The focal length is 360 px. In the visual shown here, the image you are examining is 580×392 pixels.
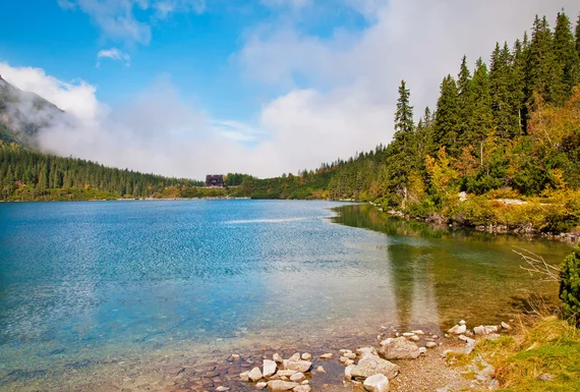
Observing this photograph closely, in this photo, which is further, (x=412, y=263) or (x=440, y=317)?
(x=412, y=263)

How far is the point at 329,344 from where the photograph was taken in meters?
14.3

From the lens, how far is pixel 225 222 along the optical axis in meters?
77.7

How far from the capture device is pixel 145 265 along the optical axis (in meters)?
32.5

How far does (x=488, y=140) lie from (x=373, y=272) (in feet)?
175

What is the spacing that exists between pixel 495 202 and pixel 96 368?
54.9 metres

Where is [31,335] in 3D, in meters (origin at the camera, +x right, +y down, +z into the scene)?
(-11.78, 6.35, 16.40)

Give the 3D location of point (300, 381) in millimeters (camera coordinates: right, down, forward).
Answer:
(339, 5862, 11309)

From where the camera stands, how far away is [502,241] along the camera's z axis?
4201 centimetres

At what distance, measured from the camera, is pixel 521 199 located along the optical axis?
5087 cm

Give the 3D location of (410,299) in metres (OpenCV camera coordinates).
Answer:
(6.87, 5.92, 20.28)

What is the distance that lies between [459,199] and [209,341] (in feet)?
182

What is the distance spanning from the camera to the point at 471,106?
7899cm

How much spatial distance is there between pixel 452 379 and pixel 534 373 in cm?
223

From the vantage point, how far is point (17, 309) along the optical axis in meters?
20.2

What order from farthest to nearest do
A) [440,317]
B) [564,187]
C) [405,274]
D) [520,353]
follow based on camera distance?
[564,187] > [405,274] > [440,317] > [520,353]

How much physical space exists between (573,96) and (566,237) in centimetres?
3162

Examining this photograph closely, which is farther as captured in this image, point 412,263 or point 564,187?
point 564,187

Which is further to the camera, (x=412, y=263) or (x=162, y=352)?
(x=412, y=263)

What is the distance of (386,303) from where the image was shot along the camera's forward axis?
64.3 ft

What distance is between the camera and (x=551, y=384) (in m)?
8.64

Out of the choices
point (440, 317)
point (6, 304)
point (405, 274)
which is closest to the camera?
point (440, 317)

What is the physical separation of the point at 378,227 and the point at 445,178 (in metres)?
18.5
